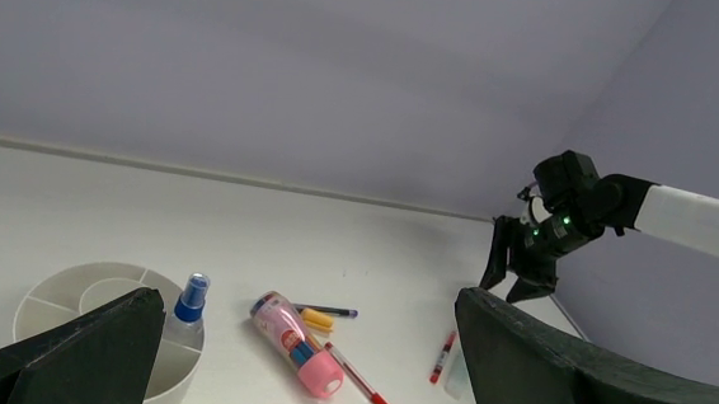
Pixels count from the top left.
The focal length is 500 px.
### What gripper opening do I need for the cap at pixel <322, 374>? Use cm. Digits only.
4.1

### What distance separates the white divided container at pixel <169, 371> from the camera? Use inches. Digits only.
16.1

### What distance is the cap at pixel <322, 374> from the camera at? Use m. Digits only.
0.531

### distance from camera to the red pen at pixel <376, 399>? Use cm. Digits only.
57.4

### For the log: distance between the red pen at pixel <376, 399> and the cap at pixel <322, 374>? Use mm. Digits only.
87

